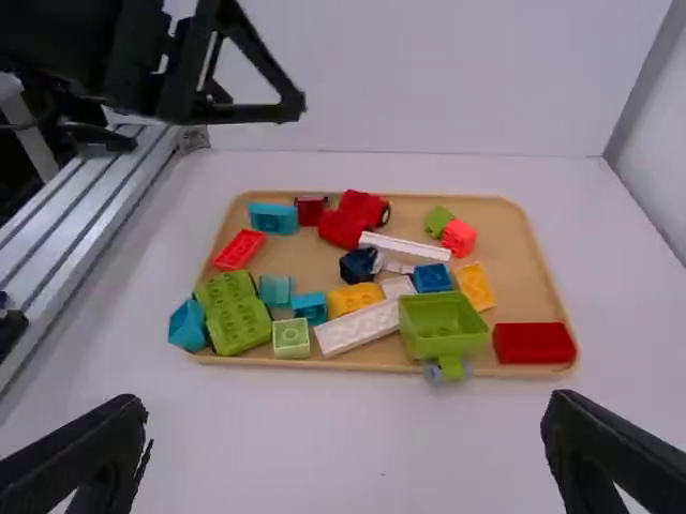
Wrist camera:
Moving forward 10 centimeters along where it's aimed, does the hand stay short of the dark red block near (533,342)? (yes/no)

Yes

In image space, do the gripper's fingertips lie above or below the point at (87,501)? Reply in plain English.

In the picture, the gripper's fingertips are above the point at (87,501).

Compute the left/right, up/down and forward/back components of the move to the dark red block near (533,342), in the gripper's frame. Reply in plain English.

The hand-frame displacement from the fingertips to the dark red block near (533,342) is 16.9 centimeters to the right, 15.7 centimeters down and 23.9 centimeters forward.

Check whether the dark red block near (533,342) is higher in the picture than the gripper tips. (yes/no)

Yes.

